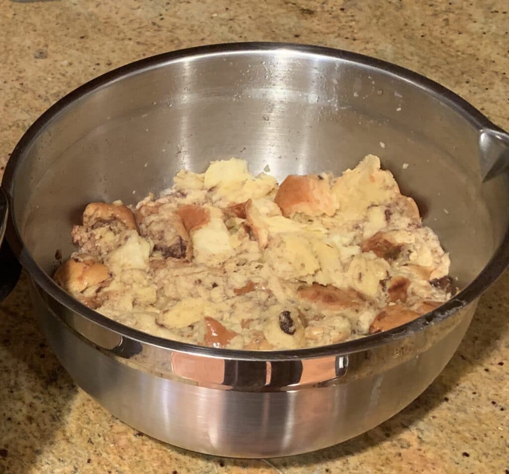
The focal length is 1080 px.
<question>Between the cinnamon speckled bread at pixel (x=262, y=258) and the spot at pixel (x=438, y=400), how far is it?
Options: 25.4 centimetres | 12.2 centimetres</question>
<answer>12.2 centimetres</answer>
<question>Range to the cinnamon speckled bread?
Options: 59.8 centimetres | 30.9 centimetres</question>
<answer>59.8 centimetres</answer>
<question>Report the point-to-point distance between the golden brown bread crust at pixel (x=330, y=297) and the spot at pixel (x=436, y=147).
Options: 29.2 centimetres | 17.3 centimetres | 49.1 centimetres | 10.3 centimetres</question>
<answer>10.3 centimetres</answer>
